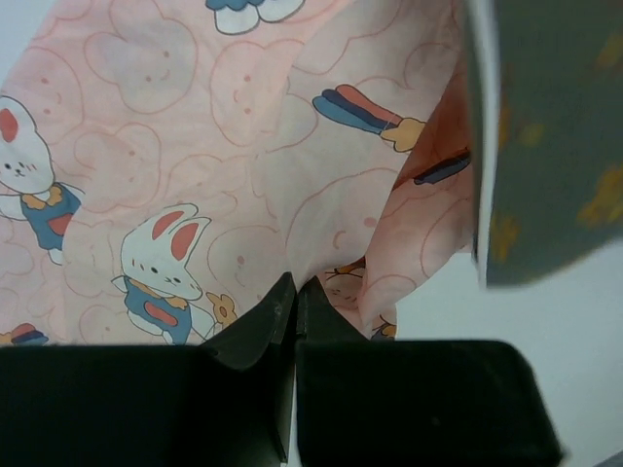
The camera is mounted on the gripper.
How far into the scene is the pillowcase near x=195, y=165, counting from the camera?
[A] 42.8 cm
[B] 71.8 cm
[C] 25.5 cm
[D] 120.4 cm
[C] 25.5 cm
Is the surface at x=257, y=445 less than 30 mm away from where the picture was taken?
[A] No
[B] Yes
[A] No
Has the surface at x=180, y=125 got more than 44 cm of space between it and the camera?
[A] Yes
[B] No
[B] No
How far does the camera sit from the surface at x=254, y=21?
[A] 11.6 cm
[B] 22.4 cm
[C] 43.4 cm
[B] 22.4 cm
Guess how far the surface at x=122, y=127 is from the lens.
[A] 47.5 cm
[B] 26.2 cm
[B] 26.2 cm
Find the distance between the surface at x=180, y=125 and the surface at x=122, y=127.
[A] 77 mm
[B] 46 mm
[B] 46 mm
